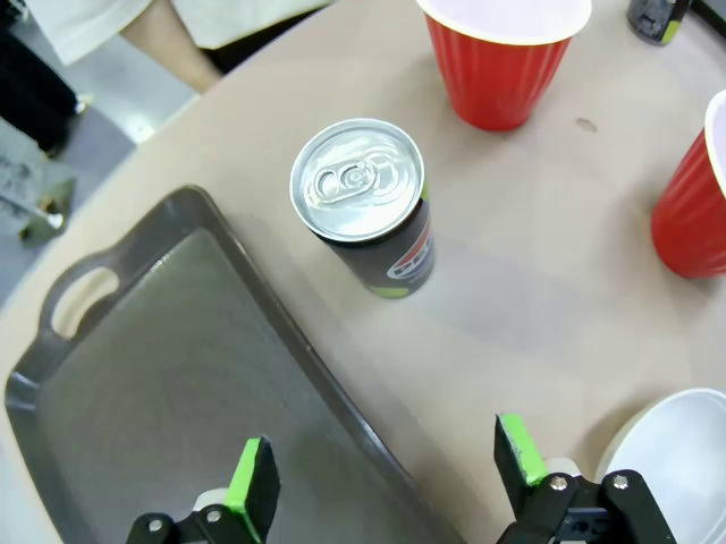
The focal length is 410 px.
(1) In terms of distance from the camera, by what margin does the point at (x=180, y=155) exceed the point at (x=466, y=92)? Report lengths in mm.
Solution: Roughly 82 millimeters
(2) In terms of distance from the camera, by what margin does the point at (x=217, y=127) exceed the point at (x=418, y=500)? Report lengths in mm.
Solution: Roughly 90 millimeters
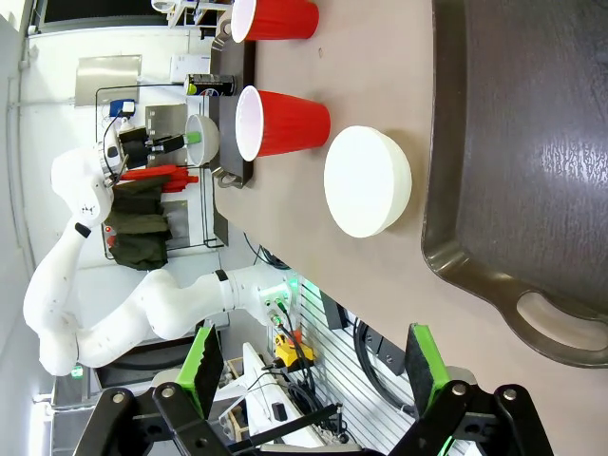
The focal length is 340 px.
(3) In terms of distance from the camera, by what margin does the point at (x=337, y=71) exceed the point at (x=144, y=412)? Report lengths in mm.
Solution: Roughly 327 millimeters
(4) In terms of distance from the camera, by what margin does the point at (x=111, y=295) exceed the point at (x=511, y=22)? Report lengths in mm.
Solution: Roughly 3569 millimeters
